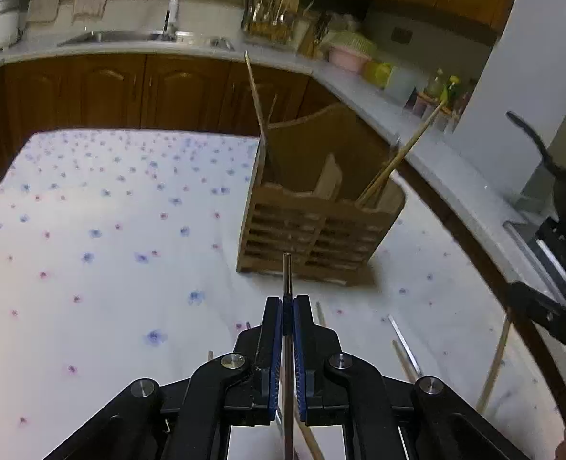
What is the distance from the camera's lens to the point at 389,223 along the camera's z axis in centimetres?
28.0

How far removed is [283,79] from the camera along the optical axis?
115.1 centimetres

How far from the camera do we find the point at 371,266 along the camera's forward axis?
1.249 feet

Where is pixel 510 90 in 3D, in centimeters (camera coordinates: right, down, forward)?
(67.9, -41.6, 60.8)

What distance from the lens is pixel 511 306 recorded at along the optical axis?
15.1 cm

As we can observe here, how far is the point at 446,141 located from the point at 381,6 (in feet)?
3.407

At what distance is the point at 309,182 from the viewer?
31.1 centimetres

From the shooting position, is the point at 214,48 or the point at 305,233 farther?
the point at 214,48

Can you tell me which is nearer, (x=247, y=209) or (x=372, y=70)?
(x=247, y=209)

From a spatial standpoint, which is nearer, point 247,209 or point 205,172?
point 247,209

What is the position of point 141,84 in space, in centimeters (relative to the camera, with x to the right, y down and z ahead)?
(-57.5, -58.9, 98.8)

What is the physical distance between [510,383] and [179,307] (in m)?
0.437

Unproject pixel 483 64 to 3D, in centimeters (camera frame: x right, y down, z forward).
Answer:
(83.1, -68.7, 86.6)

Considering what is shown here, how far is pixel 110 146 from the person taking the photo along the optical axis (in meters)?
0.421

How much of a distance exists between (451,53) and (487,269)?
1.119 metres

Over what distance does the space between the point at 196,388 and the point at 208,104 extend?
125.3 cm

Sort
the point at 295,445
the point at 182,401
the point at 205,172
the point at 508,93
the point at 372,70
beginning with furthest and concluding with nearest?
the point at 372,70, the point at 508,93, the point at 205,172, the point at 295,445, the point at 182,401

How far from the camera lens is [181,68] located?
0.999 metres

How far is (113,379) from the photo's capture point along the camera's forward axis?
19.0cm

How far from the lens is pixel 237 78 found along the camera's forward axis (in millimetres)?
1097

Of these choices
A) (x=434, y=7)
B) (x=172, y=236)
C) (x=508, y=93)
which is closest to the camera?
(x=172, y=236)

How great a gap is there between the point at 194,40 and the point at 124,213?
1.234m

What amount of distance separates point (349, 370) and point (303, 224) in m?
0.202
